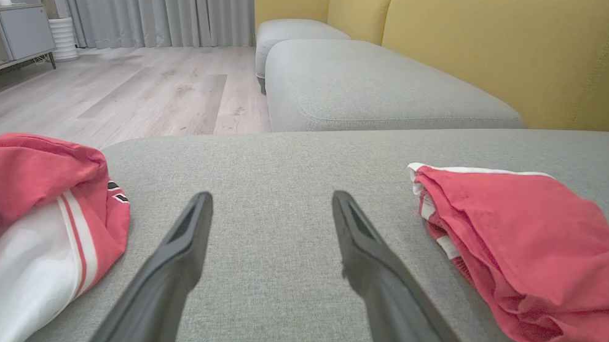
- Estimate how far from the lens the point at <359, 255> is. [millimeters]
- About 82 millimeters
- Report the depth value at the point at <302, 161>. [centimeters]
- About 39.0 centimeters
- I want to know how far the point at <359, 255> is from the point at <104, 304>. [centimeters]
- About 21.7 centimeters
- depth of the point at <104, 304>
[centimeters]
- About 20.2 centimeters
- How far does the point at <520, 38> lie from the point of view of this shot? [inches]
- About 32.2 inches
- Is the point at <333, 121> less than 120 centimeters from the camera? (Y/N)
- Y
